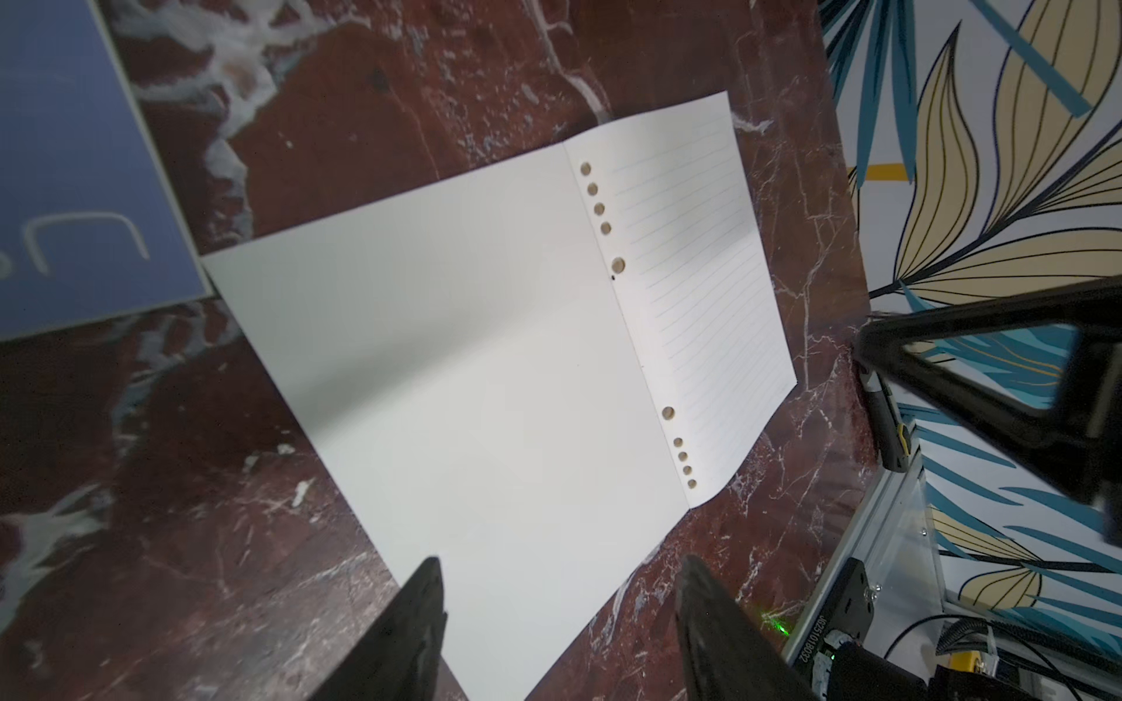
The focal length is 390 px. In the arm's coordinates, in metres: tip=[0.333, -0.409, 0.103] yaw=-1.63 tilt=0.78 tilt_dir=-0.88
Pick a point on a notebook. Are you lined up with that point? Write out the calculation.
Notebook: pixel (516, 334)
Spot straight below the gripper: (443, 485)
Error right in the picture ≈ 0.033 m
Error up in the picture ≈ 0.060 m
Picture right, in the arm's axes = (cos(yaw), sin(yaw)) = (cos(-1.63), sin(-1.63)) = (-0.059, -0.998)
Picture up, in the arm's axes = (-sin(yaw), cos(yaw)) = (0.998, -0.059)
Move = error right · picture right + error up · picture up = 0.033 · (-0.059, -0.998) + 0.060 · (0.998, -0.059) = (0.058, -0.036) m
Goal = tip + move = (0.333, -0.409) + (0.058, -0.036) = (0.391, -0.445) m
Distance to move = √(0.058² + (-0.036)²) = 0.068 m
Lined up (within 0.02 m)? 0.068 ≥ 0.02, so no
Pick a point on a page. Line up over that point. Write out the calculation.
Page: pixel (656, 166)
Spot straight below the gripper: (443, 485)
Error right in the picture ≈ 0.122 m
Error up in the picture ≈ 0.154 m
Picture right, in the arm's axes = (cos(yaw), sin(yaw)) = (cos(-1.63), sin(-1.63)) = (-0.059, -0.998)
Picture up, in the arm's axes = (-sin(yaw), cos(yaw)) = (0.998, -0.059)
Move = error right · picture right + error up · picture up = 0.122 · (-0.059, -0.998) + 0.154 · (0.998, -0.059) = (0.146, -0.131) m
Goal = tip + move = (0.333, -0.409) + (0.146, -0.131) = (0.479, -0.540) m
Distance to move = √(0.146² + (-0.131)²) = 0.196 m
Already lined up (within 0.02 m)? 0.196 ≥ 0.02, so no
